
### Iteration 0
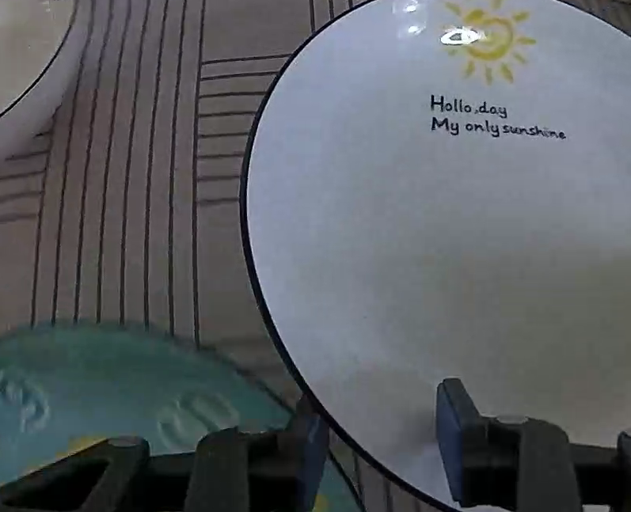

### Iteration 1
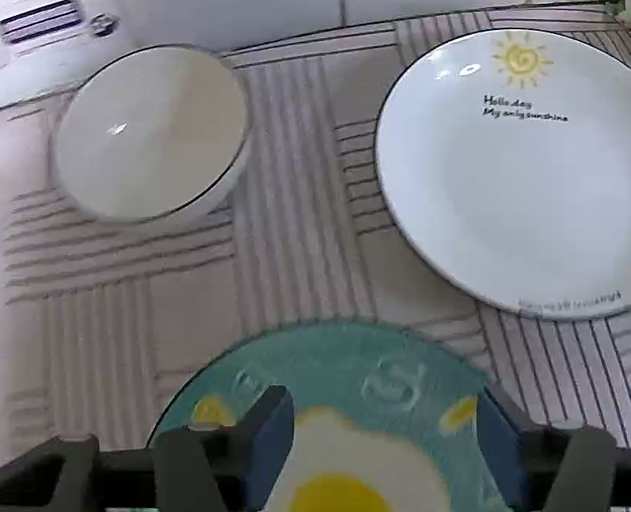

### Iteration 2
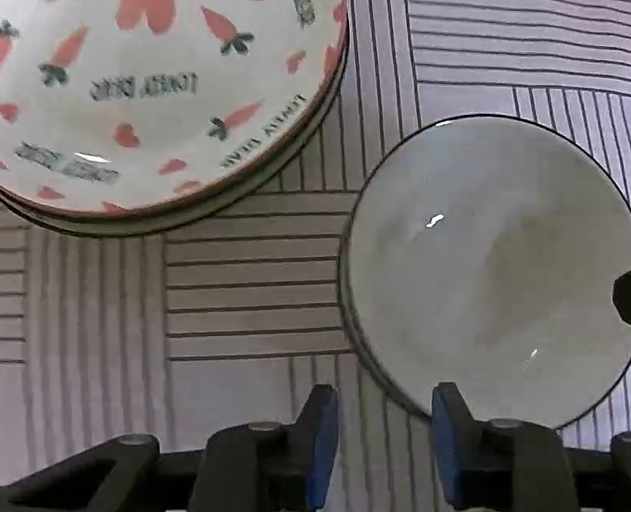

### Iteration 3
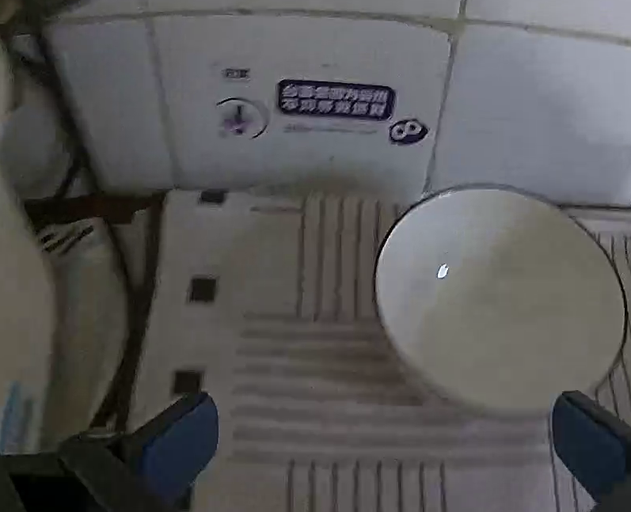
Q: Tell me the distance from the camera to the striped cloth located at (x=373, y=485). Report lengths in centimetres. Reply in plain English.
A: That's 27.0cm.
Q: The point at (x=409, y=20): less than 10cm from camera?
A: No
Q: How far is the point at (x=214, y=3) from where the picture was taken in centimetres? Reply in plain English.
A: 22.4cm or so.
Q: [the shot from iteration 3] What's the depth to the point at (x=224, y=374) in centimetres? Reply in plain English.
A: Somewhere near 29.9cm.
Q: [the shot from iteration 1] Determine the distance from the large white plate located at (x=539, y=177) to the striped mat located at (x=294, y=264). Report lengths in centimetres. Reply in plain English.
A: 16.2cm
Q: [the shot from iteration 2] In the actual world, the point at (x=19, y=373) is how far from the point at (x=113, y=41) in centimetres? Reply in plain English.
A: It comes to 17.4cm.
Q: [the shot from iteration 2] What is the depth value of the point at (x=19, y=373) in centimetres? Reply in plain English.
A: 25.9cm from the camera.
